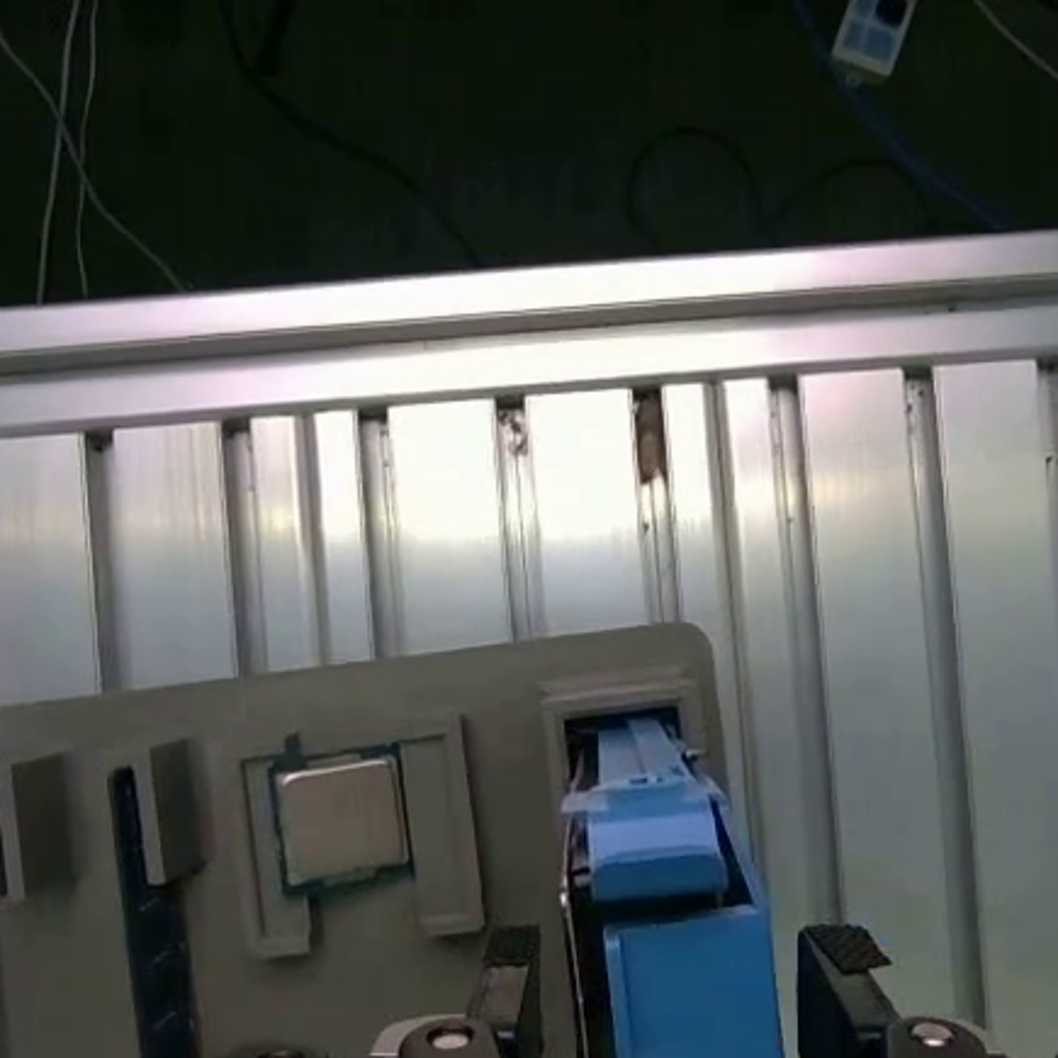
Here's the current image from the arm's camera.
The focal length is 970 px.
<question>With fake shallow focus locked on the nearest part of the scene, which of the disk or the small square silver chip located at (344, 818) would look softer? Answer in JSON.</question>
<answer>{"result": "the small square silver chip"}</answer>
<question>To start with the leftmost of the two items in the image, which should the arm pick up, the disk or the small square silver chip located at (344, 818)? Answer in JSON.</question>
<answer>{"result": "the small square silver chip"}</answer>
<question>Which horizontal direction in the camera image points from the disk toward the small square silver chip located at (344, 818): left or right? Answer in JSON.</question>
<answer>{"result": "left"}</answer>
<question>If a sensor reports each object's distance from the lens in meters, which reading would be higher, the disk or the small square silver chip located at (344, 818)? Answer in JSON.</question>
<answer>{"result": "the small square silver chip"}</answer>
